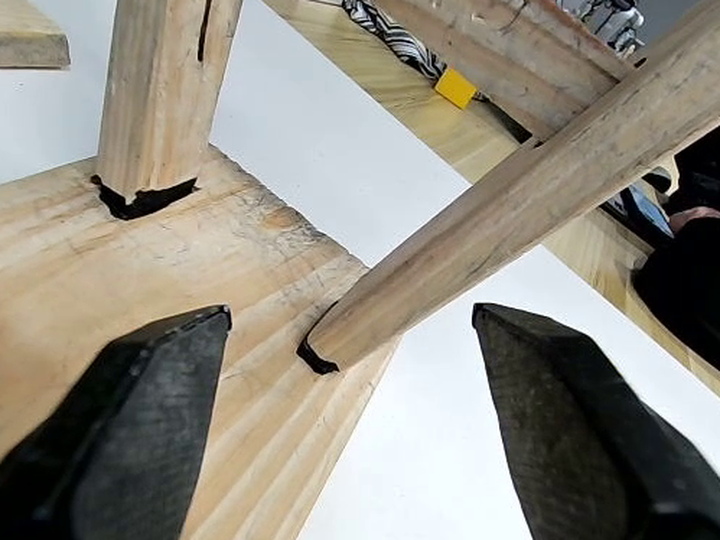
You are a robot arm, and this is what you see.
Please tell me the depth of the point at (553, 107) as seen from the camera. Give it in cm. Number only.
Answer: 10.8
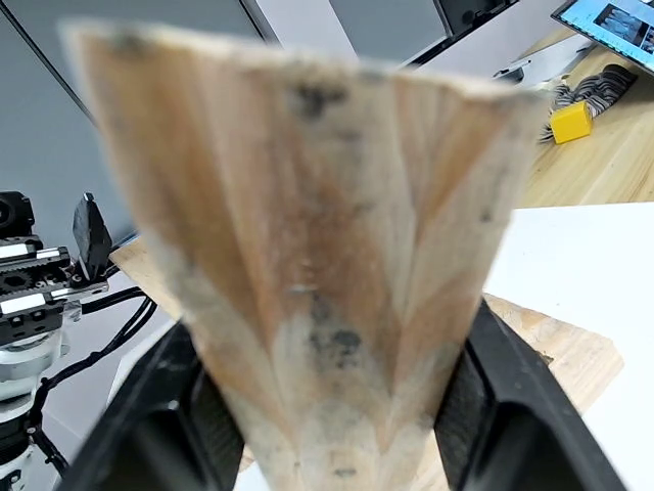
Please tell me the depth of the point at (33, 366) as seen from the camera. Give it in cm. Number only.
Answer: 26.0
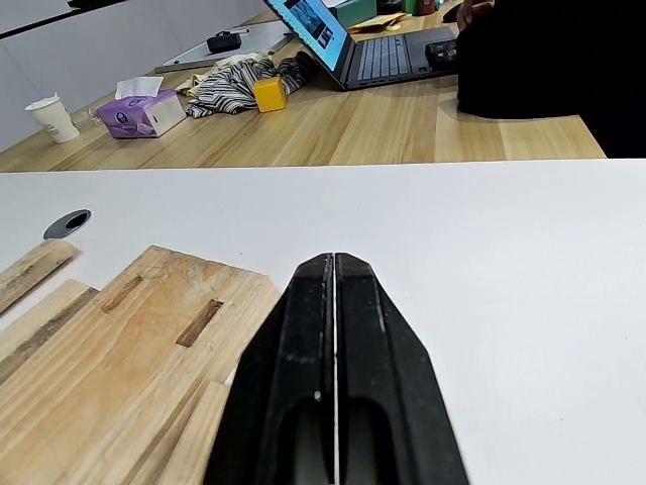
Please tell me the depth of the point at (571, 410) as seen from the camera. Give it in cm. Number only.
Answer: 16.3
